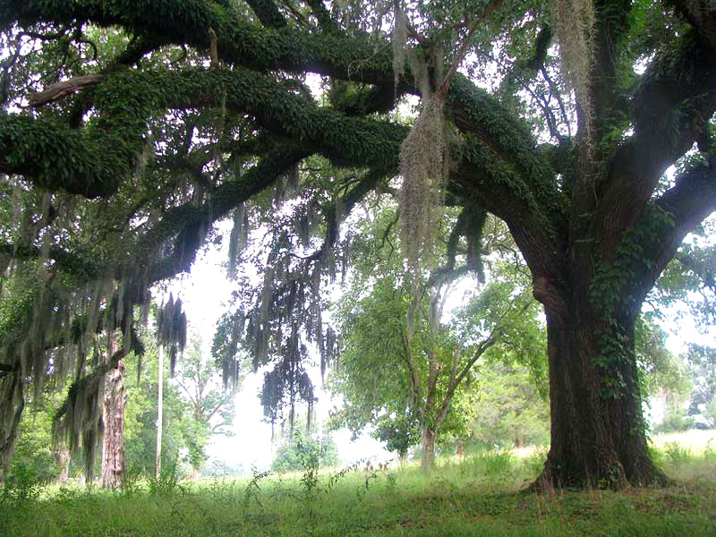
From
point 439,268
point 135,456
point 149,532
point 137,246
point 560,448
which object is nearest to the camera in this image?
point 149,532

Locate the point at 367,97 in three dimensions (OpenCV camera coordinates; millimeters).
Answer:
(129, -2361, 7555)

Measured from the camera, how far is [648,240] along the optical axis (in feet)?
19.6

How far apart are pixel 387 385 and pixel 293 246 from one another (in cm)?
379

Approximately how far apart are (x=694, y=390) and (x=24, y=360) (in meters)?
31.6

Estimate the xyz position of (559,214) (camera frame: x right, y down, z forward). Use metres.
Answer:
(2.53, -0.68, 6.87)

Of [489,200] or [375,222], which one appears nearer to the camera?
[489,200]

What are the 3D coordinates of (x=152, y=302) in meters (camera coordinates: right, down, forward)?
(-3.25, 0.53, 8.68)

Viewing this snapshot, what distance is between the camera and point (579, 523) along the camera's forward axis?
13.4 ft

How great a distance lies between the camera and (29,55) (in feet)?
23.8

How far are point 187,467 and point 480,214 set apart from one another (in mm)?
30758

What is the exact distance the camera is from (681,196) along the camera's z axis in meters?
6.11

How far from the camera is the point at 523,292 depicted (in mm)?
11422

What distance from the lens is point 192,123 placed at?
7855 mm

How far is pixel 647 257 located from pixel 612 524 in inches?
123

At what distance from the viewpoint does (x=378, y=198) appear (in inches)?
399

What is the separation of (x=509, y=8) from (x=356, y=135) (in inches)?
99.2

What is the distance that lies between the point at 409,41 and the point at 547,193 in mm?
2503

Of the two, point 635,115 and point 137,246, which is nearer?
point 635,115

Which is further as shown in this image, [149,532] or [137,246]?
[137,246]

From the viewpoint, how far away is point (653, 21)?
21.8 feet

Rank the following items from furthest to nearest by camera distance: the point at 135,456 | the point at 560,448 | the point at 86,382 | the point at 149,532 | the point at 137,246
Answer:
the point at 135,456, the point at 86,382, the point at 137,246, the point at 560,448, the point at 149,532

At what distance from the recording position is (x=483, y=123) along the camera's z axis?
6.76 m
